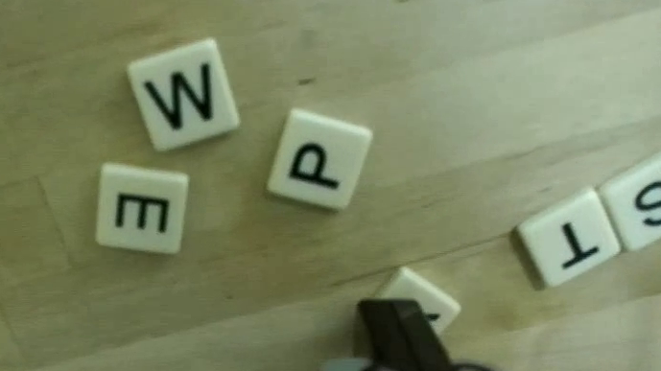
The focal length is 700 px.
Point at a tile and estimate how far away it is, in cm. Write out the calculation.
Location: (177, 79)
Endpoints: (169, 50), (198, 141)
Apparent span = √((198 - 169)² + (141 - 50)²) = 96 px
Actual span ≈ 1.9 cm
Distance from the camera = focal length × actual span / apparent span = 700 × 1.9 / 96 = 13.9 cm
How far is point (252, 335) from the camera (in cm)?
17.4
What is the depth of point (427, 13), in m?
0.142
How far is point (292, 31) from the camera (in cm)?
14.3
